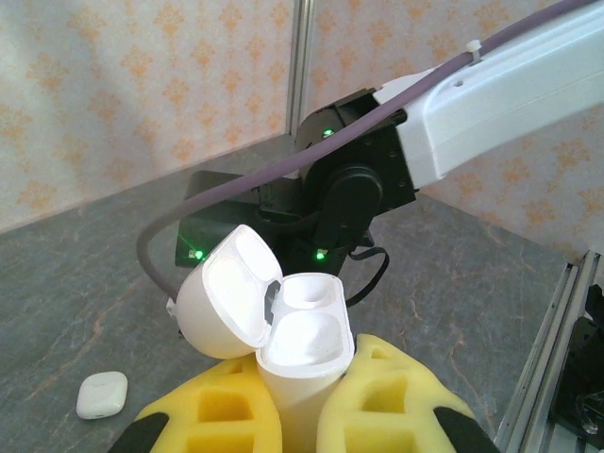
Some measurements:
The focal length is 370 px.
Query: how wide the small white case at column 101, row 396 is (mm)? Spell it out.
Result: Forty-five millimetres.
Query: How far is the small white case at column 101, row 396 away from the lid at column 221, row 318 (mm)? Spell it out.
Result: Three hundred eighty-five millimetres.
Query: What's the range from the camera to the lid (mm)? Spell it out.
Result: Sixty-nine millimetres.
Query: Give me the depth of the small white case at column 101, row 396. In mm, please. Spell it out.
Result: Three hundred seventy millimetres.
